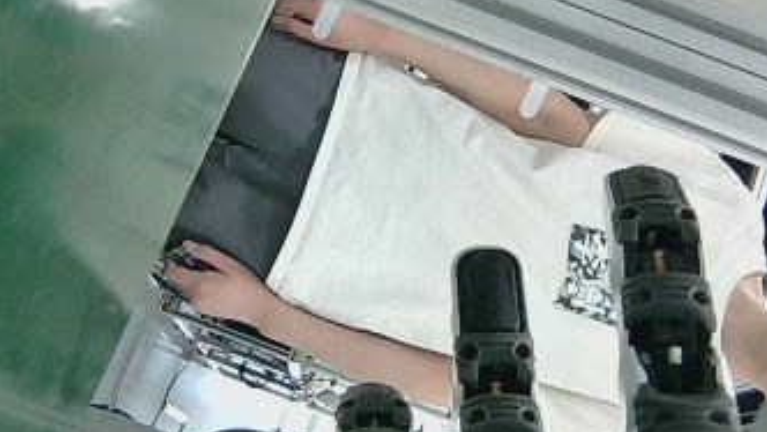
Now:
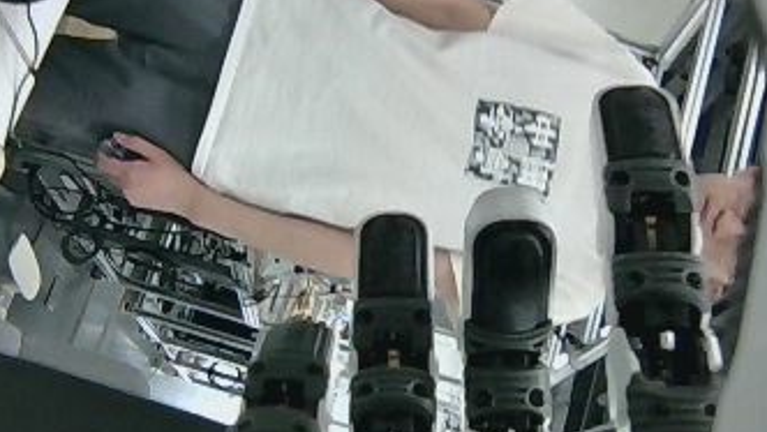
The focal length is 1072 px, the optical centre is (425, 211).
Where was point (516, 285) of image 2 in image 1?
moved
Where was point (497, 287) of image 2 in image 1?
moved
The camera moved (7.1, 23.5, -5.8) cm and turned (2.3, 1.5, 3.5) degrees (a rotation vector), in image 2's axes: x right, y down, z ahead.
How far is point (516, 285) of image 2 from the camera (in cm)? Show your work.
Match in image 1: it moved, so can't triangulate
Depth by eye ≈ 21.9 cm
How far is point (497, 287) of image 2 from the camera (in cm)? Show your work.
Match in image 1: it moved, so can't triangulate
Depth by eye ≈ 22.0 cm
